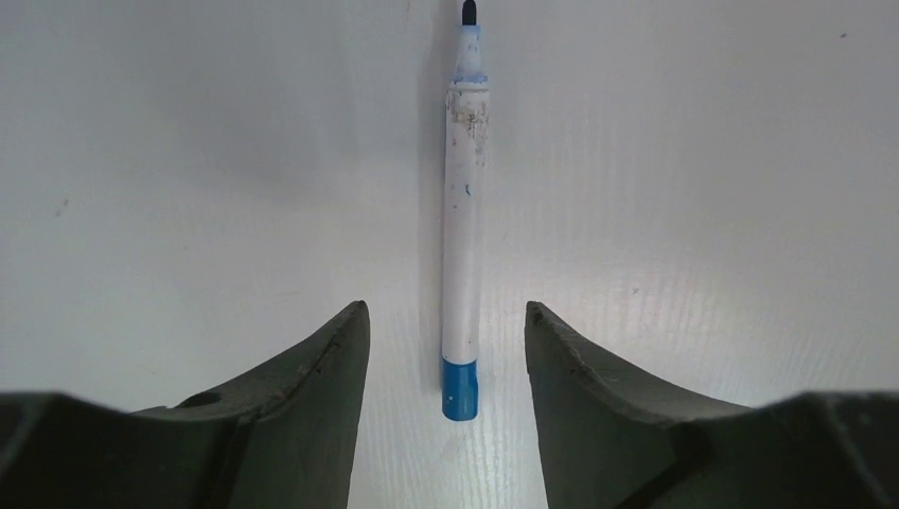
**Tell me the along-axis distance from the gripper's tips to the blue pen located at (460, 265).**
0.030 meters

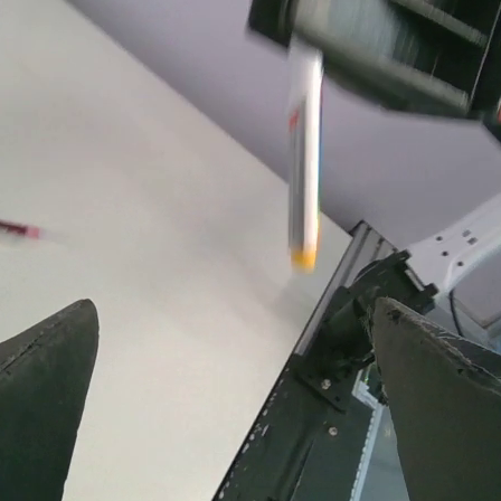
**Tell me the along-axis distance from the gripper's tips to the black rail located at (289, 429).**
0.093 meters

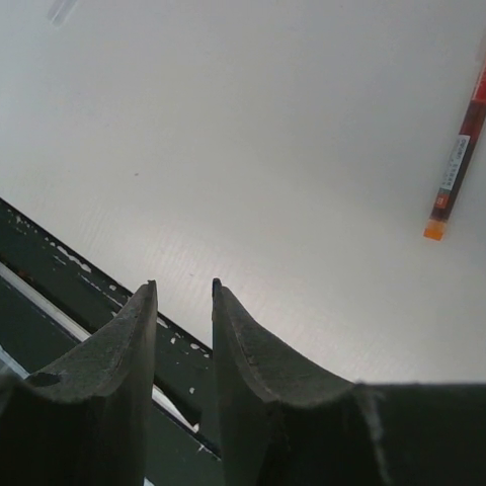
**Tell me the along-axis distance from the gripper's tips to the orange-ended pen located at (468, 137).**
0.111 meters

